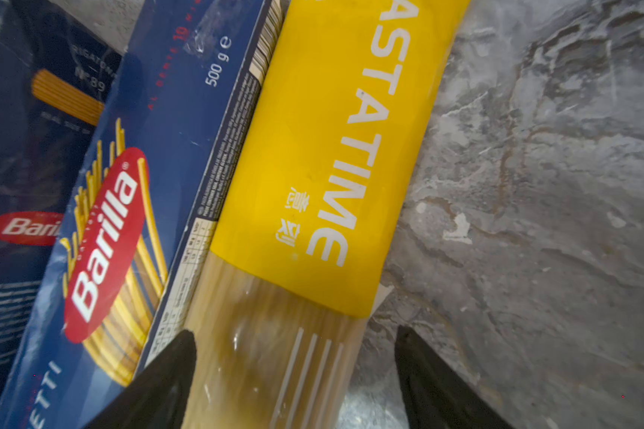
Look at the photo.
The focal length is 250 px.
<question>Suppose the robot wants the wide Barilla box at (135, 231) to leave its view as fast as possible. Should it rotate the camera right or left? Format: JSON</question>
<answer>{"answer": "right"}</answer>
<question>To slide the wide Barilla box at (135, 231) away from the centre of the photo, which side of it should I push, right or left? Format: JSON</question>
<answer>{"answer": "right"}</answer>
